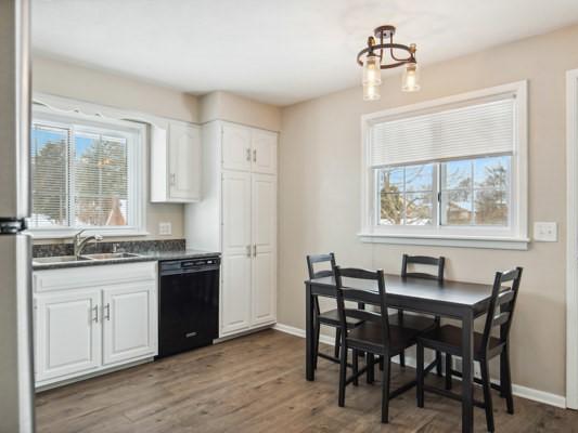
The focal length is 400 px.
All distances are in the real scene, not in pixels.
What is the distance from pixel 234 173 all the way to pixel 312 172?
81 cm

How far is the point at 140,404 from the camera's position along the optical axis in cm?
266

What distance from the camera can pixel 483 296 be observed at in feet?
8.09

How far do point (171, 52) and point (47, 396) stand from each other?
8.65 ft

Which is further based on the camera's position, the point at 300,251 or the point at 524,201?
the point at 300,251

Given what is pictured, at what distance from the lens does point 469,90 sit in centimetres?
303

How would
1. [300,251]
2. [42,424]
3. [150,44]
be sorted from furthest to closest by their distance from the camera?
[300,251]
[150,44]
[42,424]

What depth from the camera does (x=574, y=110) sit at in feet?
8.38

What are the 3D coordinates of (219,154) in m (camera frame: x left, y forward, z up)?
(0.68, 3.92, 0.61)

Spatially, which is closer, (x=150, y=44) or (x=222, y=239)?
(x=150, y=44)

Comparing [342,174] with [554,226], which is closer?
[554,226]

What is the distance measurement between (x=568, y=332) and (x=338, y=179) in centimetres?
220

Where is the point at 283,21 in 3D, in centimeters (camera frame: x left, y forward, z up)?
(3, 254, 125)

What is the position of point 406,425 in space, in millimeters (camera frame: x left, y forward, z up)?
(-703, 2386, -1260)

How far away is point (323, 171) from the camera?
160 inches

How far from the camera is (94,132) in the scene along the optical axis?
12.1 feet

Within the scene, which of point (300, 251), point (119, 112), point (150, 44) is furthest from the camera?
point (300, 251)

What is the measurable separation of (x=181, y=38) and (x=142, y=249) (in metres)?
2.05

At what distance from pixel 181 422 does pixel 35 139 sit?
8.25 ft

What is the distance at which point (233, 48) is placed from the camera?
2948mm

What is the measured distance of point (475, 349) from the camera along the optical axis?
7.81 ft

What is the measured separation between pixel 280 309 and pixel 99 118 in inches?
104

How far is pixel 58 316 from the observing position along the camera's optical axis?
9.36 feet
